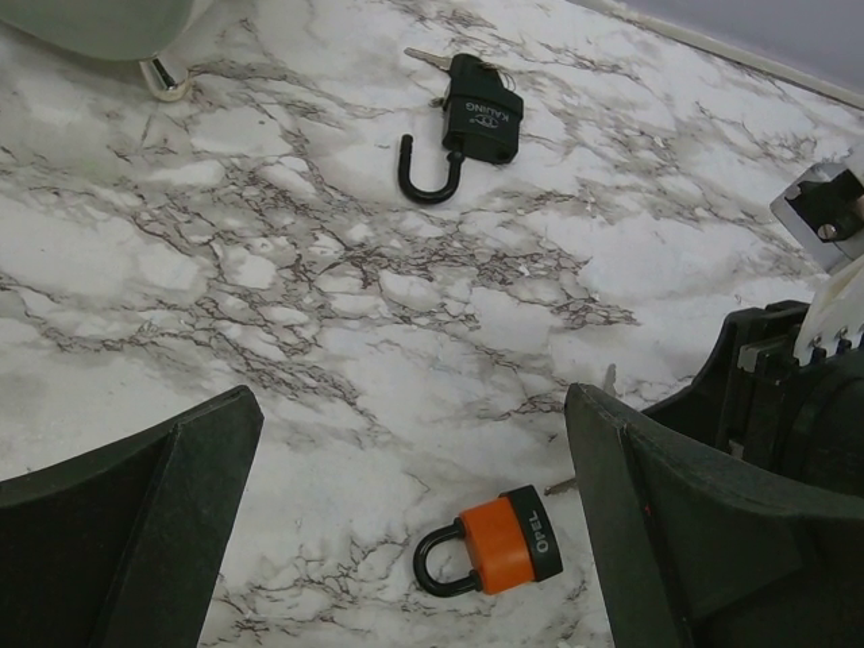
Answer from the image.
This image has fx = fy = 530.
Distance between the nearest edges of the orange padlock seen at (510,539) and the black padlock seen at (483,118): 18.4 cm
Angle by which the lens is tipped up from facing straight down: 29 deg
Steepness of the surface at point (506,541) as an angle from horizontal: 11 deg
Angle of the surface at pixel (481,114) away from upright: 85 deg
